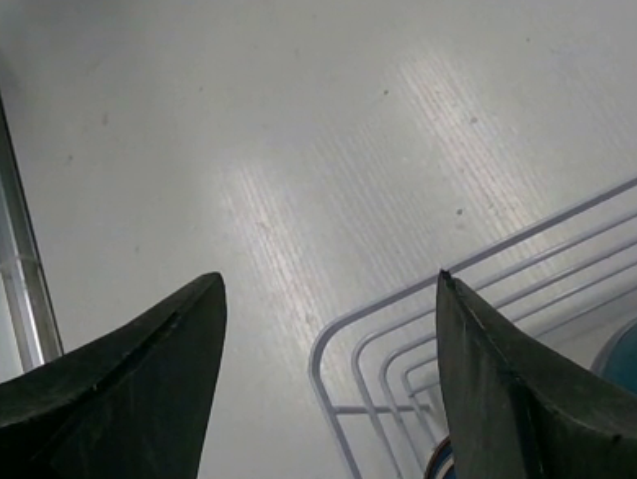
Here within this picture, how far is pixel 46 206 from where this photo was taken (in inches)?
19.72

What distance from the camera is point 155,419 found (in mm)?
101

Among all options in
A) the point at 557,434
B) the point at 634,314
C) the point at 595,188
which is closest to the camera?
the point at 557,434

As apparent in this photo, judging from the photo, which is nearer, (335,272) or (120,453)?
(120,453)

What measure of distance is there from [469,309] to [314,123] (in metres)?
0.34

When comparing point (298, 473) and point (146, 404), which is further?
point (298, 473)

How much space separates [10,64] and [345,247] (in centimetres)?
35.7

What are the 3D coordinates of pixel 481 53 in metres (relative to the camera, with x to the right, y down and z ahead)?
(0.106, -0.122, 0.410)

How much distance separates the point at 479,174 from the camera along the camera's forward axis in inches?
15.33

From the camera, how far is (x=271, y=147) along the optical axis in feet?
1.46

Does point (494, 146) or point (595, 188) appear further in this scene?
point (494, 146)

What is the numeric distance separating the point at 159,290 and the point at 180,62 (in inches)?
6.96

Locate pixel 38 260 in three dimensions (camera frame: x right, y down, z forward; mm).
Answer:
(-211, 16, 495)

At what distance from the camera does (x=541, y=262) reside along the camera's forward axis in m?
0.36

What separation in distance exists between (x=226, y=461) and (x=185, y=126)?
0.23m

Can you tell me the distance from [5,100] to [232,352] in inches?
12.28

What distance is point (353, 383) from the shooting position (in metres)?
0.38

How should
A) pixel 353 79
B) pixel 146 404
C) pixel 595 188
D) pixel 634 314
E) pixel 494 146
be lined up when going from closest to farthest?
1. pixel 146 404
2. pixel 634 314
3. pixel 595 188
4. pixel 494 146
5. pixel 353 79

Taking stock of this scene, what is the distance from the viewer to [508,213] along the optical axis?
377 mm

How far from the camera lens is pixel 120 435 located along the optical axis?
0.09 metres

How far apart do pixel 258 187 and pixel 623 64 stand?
0.804ft

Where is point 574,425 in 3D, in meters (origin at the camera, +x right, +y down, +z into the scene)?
(0.026, 0.019, 0.066)

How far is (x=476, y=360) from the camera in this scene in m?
0.10
